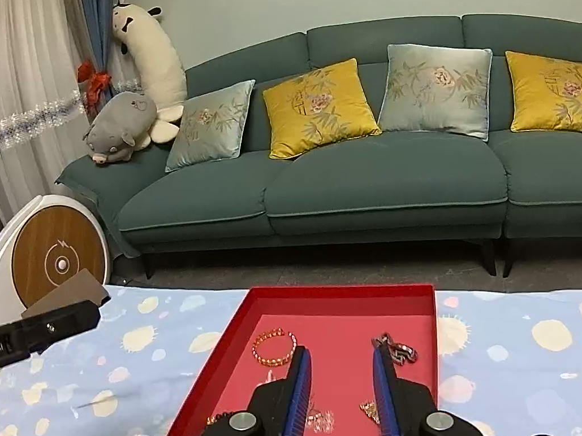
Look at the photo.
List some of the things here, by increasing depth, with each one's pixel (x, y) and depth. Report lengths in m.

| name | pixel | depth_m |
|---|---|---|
| silver earring | [400, 353] | 0.367 |
| light blue cushion | [428, 88] | 1.115 |
| gray plush toy | [121, 128] | 1.153 |
| yellow cushion | [328, 104] | 1.216 |
| light blue cushion | [212, 125] | 1.325 |

